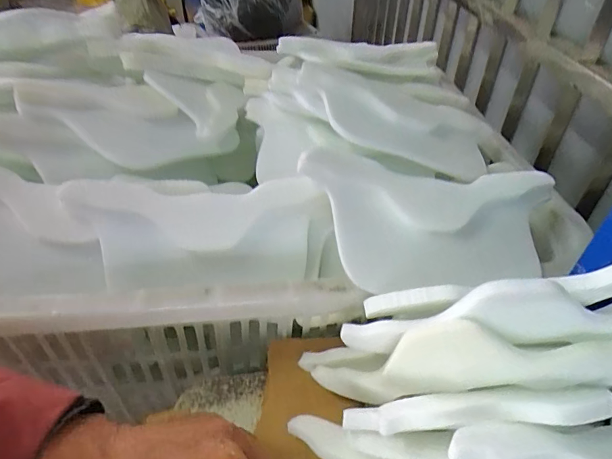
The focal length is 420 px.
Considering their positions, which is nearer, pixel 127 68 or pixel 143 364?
pixel 143 364

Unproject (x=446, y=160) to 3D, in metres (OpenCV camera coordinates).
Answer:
(0.165, -0.082, 0.494)

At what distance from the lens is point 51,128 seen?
0.446 metres

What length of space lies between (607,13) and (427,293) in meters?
0.400

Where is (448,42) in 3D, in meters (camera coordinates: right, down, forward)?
(0.303, -0.398, 0.891)

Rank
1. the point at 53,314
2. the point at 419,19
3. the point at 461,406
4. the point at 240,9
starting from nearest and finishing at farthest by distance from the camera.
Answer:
the point at 461,406 → the point at 53,314 → the point at 419,19 → the point at 240,9

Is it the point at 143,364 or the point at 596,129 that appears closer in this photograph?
the point at 143,364

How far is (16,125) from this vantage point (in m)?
0.433

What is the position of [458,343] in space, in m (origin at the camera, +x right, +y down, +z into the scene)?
(0.113, 0.085, 0.310)

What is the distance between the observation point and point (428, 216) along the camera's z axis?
0.398 metres

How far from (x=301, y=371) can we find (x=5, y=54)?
1.841 feet

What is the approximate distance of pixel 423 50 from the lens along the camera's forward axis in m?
0.690

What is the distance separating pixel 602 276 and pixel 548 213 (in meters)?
0.201

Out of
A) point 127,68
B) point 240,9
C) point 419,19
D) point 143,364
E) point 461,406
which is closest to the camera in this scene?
point 461,406

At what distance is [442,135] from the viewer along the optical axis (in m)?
0.504

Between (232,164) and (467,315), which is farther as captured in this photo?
(232,164)

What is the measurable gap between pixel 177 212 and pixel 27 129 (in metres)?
0.190

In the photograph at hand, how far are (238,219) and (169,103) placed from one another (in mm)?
212

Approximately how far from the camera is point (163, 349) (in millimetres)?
439

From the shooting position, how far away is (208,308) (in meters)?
0.352

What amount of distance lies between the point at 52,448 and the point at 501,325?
0.308 meters

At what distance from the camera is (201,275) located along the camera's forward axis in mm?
425

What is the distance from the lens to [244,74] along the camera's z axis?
599 mm
